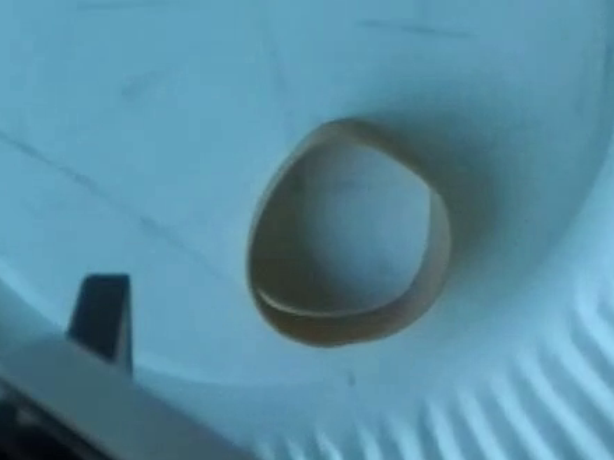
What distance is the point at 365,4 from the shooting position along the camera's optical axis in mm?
198

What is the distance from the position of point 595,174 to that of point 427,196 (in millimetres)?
34

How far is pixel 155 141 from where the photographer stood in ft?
0.672

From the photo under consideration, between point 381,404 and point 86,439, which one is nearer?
point 86,439

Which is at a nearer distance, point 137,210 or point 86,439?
point 86,439

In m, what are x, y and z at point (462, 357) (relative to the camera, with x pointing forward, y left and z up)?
(0.226, -0.033, -0.027)

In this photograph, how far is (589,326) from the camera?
224 millimetres

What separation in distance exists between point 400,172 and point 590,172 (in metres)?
0.039

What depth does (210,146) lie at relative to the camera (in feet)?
0.675

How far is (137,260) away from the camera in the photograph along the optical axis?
21.3 cm

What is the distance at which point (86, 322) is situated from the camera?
13.6 cm

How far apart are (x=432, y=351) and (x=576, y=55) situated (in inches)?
2.71

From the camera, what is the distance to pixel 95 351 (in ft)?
0.423

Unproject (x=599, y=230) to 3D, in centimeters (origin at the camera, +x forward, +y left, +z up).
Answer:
(21.8, -6.0, 0.0)

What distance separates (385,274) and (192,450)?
0.123m

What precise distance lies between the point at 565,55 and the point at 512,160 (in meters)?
0.023

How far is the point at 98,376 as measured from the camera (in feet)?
0.392

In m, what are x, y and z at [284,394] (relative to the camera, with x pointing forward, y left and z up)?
(0.226, 0.005, -0.036)

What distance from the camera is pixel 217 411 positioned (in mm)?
226

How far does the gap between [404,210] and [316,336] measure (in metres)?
0.032
